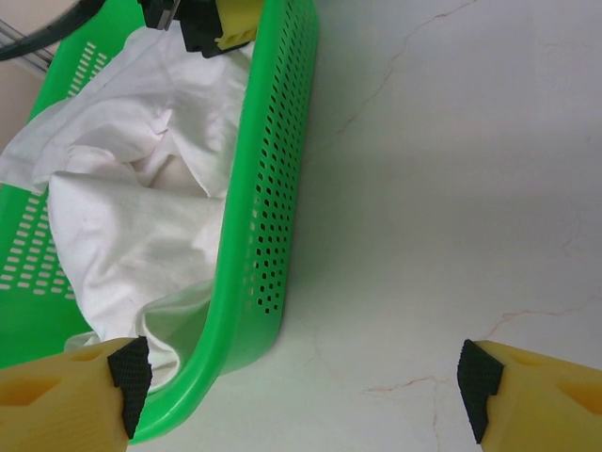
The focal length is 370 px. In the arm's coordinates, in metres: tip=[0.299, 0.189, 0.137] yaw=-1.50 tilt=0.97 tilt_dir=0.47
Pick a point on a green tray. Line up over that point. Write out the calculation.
Green tray: at (273, 188)
Spot straight below the gripper: (418, 370)
Error right in the image ≈ -0.056 m
Error up in the image ≈ 0.094 m
Image right, in the arm's axes = (cos(yaw), sin(yaw)) = (cos(-1.50), sin(-1.50)) = (0.071, -0.997)
Image up, in the arm's axes = (-sin(yaw), cos(yaw)) = (0.997, 0.071)
Move = error right × image right + error up × image up = -0.056 × (0.071, -0.997) + 0.094 × (0.997, 0.071) = (0.090, 0.063) m
Goal = tip + move = (0.299, 0.189) + (0.090, 0.063) = (0.389, 0.252) m
Distance to move = √(0.090² + 0.063²) = 0.110 m
Already lined up (within 0.02 m)? 0.110 ≥ 0.02, so no
